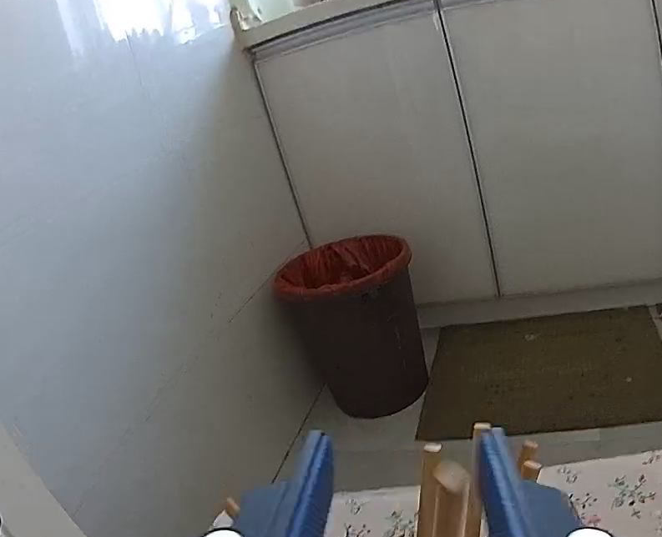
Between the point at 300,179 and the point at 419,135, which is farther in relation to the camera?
the point at 300,179

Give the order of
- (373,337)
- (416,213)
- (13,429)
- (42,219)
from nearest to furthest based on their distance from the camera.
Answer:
(13,429) < (42,219) < (373,337) < (416,213)

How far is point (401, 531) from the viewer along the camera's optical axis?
401mm

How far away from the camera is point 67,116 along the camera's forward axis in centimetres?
58.9

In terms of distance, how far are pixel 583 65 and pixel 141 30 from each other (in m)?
0.76

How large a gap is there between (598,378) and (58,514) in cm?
88.9

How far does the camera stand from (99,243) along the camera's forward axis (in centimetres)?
63.0

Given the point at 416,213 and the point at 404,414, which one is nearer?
the point at 404,414

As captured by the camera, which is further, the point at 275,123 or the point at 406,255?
the point at 275,123

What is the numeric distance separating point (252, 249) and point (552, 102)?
2.048 feet

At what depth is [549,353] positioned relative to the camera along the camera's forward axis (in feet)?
3.17

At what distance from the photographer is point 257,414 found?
89.5cm

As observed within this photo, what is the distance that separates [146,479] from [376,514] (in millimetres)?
365

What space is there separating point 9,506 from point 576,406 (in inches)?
33.56

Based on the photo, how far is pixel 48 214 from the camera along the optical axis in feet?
1.83

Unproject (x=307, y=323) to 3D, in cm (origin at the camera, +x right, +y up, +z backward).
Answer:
(-4.2, -9.7, -92.1)

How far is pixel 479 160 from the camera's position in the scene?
0.96 m

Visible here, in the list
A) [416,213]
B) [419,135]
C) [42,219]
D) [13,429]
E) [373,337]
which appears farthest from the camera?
[416,213]

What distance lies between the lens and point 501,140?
3.042ft

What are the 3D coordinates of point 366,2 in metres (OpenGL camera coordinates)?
(0.051, 0.505, -0.879)

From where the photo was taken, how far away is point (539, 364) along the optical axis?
0.95m

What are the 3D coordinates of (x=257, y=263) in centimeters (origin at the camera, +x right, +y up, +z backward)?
(-14.0, 1.0, -97.4)

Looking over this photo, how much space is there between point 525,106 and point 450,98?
0.468 feet
